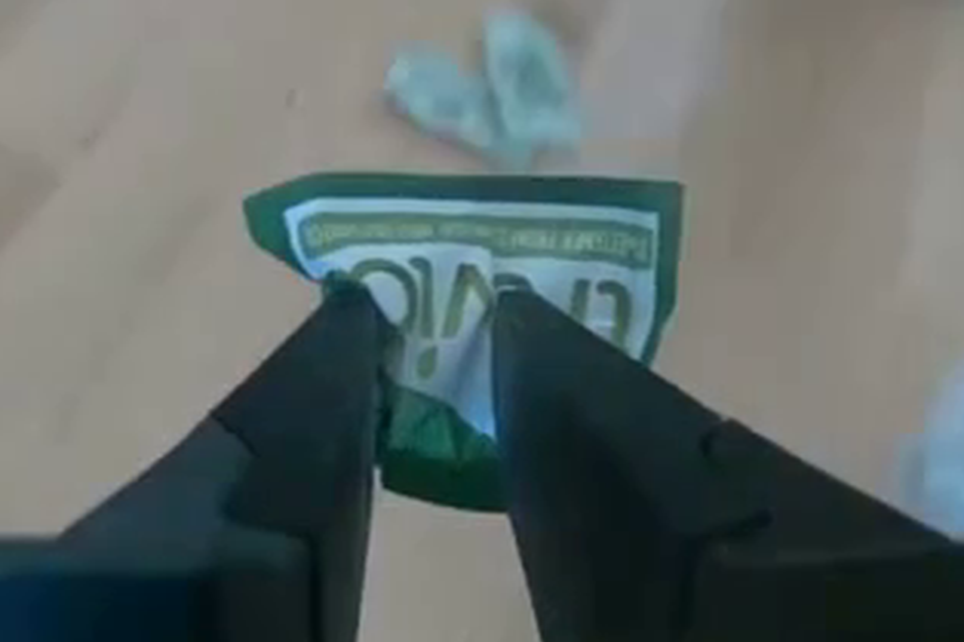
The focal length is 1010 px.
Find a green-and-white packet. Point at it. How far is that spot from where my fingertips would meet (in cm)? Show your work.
Where the fingertips would meet: at (434, 368), depth ≈ 10.9 cm
Green-and-white packet: at (446, 241), depth ≈ 10.7 cm
Ahead = object depth - fingertip depth = 10.7 - 10.9 = -0.2 cm
Right of the fingertips ≈ 0.1 cm
Down from the fingertips ≈ -1.4 cm
Total distance = √(ahead² + right² + down²) = √((-0.2)² + 0.1² + (-1.4)²) = 1.4 cm
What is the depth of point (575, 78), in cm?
39.8
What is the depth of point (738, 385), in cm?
33.7
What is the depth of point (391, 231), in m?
0.106
